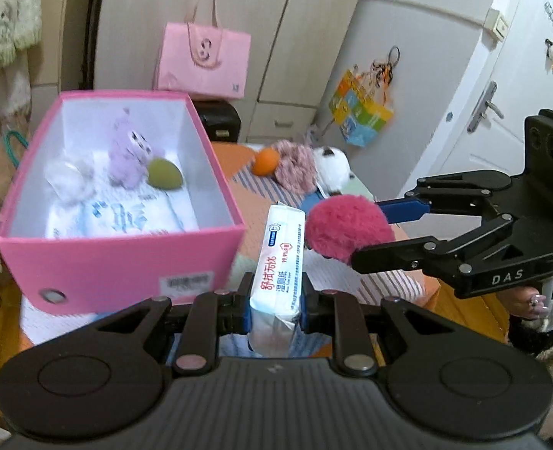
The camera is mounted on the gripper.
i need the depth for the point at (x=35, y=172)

0.214 metres

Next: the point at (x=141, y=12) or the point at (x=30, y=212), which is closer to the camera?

the point at (x=30, y=212)

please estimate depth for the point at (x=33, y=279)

0.162 metres

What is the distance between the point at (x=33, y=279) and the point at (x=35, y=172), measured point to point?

0.124 metres

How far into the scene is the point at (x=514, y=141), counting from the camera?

0.949 metres

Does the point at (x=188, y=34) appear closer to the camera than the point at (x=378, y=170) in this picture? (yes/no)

yes

